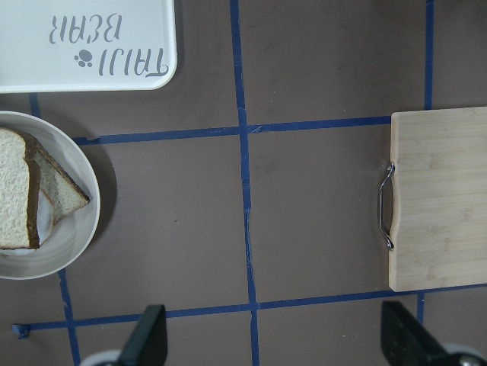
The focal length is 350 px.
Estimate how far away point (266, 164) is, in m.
0.446
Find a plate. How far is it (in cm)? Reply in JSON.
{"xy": [71, 235], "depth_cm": 43.8}
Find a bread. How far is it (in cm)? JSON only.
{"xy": [19, 169], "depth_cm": 39.3}
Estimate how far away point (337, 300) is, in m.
0.487
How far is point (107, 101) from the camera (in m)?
0.419
